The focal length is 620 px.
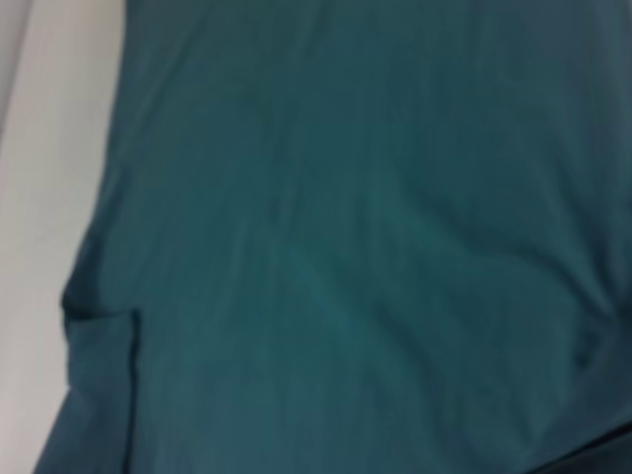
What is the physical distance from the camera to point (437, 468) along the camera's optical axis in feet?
0.989

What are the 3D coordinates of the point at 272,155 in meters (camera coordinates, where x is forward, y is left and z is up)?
(0.468, 0.033, 0.062)

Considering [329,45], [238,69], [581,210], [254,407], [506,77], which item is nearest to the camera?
[581,210]

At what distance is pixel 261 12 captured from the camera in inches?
21.30

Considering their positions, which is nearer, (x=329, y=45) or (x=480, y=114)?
(x=480, y=114)

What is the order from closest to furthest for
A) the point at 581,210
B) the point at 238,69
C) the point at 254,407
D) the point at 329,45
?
the point at 581,210
the point at 254,407
the point at 329,45
the point at 238,69

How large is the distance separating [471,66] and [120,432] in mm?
374

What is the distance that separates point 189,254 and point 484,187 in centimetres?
26.4

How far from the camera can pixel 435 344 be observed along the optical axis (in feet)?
1.056

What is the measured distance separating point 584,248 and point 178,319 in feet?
1.029

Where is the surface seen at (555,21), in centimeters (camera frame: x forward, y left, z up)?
(33.4, -12.9, 11.6)

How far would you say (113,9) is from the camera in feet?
2.563

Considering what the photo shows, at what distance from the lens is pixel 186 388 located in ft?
1.493

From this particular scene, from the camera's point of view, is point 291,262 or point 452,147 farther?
point 291,262

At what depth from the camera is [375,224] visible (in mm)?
377

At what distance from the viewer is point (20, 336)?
67.4cm

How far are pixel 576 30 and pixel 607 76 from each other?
0.119 ft

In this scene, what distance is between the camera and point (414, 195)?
0.363 metres

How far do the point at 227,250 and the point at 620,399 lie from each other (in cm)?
29.5

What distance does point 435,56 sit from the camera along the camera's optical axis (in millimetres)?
386

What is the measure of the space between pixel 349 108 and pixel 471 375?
0.677 ft

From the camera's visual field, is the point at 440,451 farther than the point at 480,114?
No

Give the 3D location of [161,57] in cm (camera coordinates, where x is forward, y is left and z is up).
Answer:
(64.7, 16.0, 18.6)
